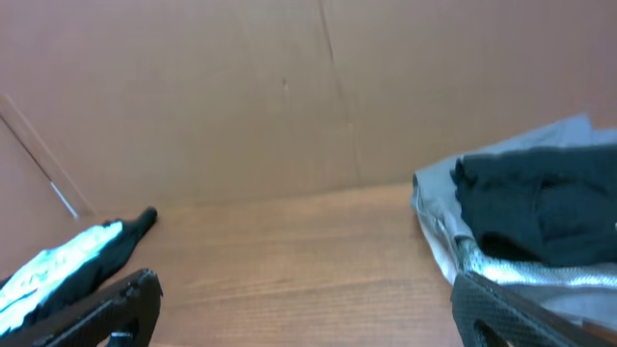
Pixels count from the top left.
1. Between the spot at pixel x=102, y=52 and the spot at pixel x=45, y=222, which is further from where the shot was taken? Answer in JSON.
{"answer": "spot at pixel x=45, y=222"}
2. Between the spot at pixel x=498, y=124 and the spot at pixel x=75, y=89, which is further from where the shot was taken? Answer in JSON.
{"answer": "spot at pixel x=75, y=89"}
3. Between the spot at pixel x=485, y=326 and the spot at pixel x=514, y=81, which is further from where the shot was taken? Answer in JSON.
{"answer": "spot at pixel x=514, y=81"}
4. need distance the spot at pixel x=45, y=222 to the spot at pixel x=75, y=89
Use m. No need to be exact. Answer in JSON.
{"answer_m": 0.47}
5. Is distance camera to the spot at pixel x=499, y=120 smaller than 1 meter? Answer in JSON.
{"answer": true}
